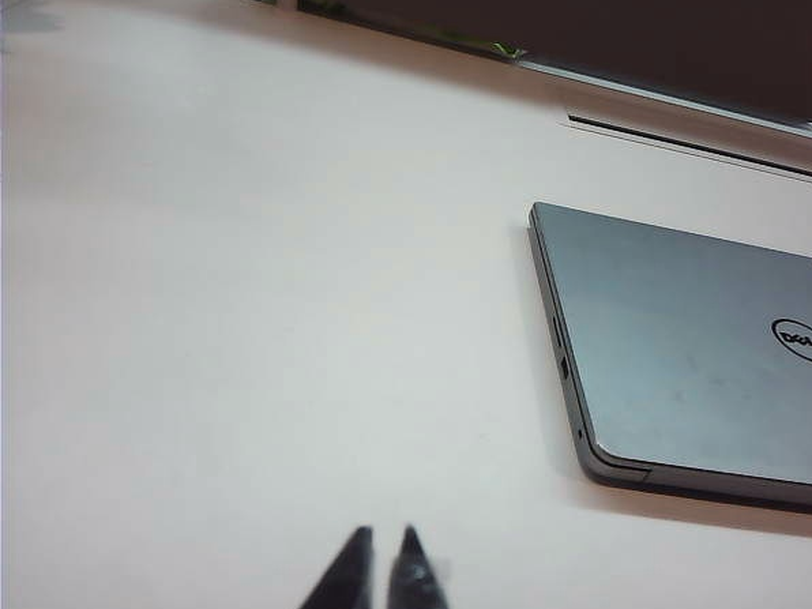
### Looking at the image, how far left or right of the fingertips is the lid in centimetres? A rough figure will do.
14 cm to the right or so.

### Depth of the lid from the viewer in centimetres? A rough figure will do.
The camera is 35 cm from the lid.

### Please find the distance between the dark oval logo and the gripper's fingertips. I need it in centimetres. A rough figure will do.
The dark oval logo is 37 cm away.

